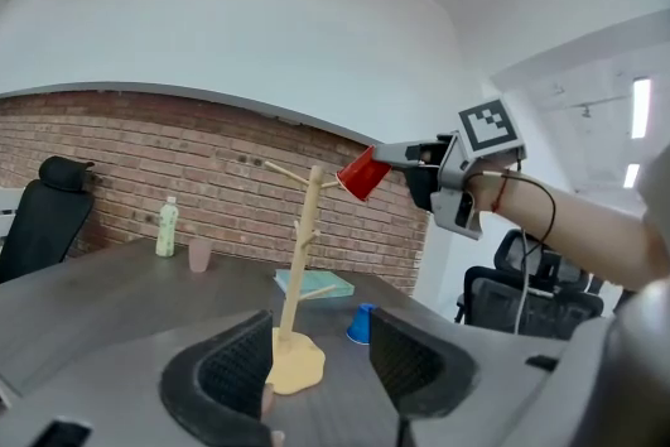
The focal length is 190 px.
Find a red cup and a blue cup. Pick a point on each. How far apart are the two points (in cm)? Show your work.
Red cup: at (361, 172), depth ~ 27.3 cm
Blue cup: at (361, 323), depth ~ 39.5 cm
Offset across the image ~ 31.7 cm
Depth offset = 39.5 - 27.3 = 12.2 cm
Distance = sqrt(offset across the image**2 + depth offset**2) = sqrt(31.7**2 + 12.2**2) = 34.0 cm
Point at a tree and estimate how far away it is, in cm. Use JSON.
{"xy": [298, 270], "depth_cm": 28.9}
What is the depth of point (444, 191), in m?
0.20
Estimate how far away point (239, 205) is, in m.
0.83
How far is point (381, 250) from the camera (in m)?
1.03
